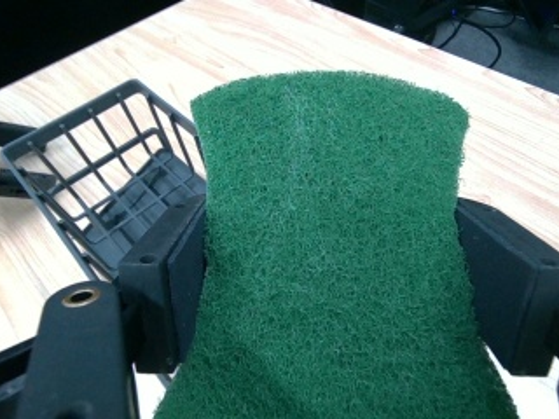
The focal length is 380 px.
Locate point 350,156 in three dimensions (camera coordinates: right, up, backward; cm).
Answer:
(1.6, 1.2, -8.2)

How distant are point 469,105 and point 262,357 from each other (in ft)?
1.200

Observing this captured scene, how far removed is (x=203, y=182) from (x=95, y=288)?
22.1cm

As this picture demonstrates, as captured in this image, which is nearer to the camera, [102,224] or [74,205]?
[102,224]

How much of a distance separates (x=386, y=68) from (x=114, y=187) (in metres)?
0.302

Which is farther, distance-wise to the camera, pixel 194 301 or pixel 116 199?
pixel 116 199

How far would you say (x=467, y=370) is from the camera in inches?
2.93

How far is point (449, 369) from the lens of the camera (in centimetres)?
7.4

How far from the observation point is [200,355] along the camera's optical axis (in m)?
0.079

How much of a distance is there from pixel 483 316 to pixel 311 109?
5.7 centimetres

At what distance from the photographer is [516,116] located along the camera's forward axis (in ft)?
1.134

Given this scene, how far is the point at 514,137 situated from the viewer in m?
0.330

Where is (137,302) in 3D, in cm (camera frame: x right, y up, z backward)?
(-2.6, -1.7, -7.0)

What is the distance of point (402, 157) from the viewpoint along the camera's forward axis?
82mm

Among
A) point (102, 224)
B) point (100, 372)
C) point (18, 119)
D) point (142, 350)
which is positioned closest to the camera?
point (100, 372)

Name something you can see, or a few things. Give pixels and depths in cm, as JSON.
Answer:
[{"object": "green sponge", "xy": [331, 236], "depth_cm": 8.0}]

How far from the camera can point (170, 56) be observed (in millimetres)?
454

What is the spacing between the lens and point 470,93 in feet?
1.217
